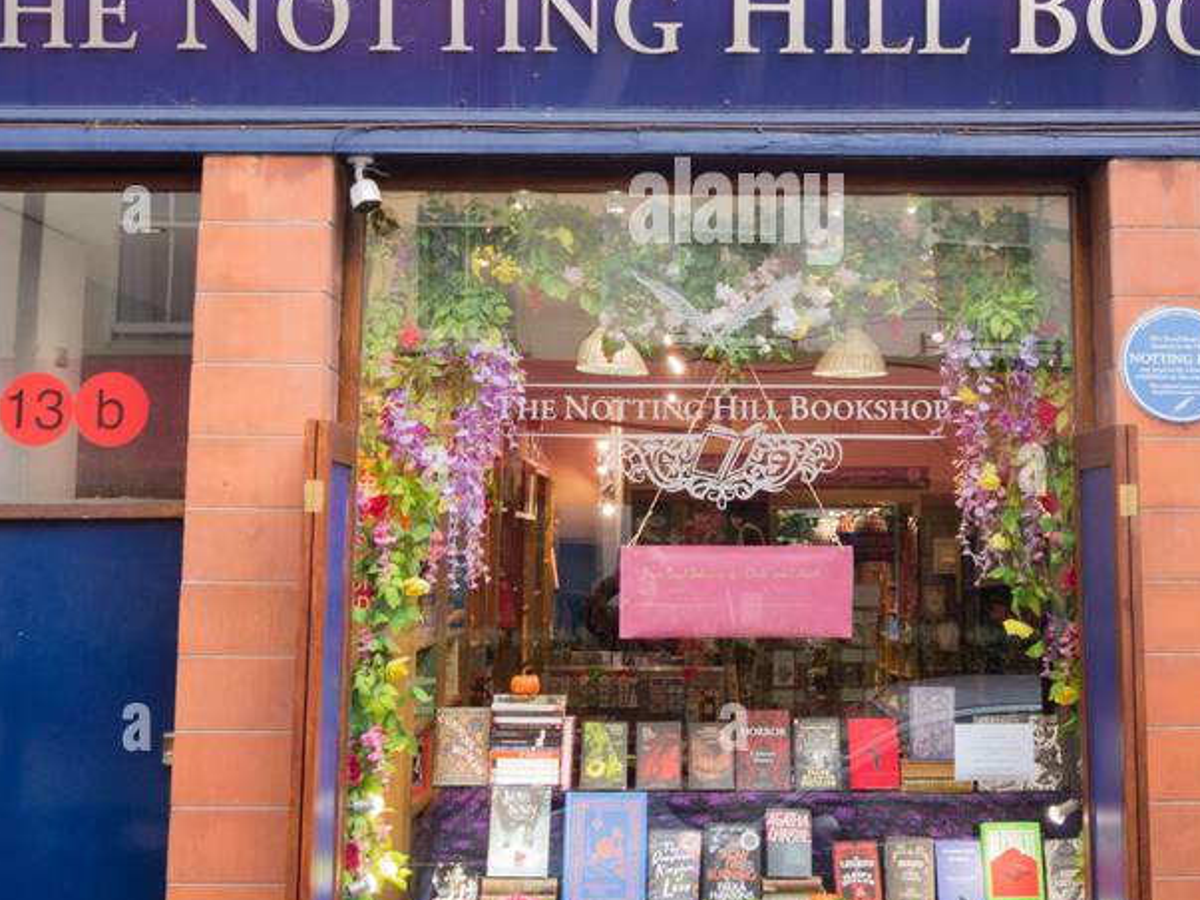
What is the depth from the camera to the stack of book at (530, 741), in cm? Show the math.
Edges: (539, 694), (538, 786)
True span parallel to the image plane ≈ 31.0 cm
Span in the image = √((539 - 538)² + (786 - 694)²) = 92 px
Focal length ≈ 1640 px
Distance = focal length · true span / span in the image = 1640 · 31.0 / 92 = 552.6 cm
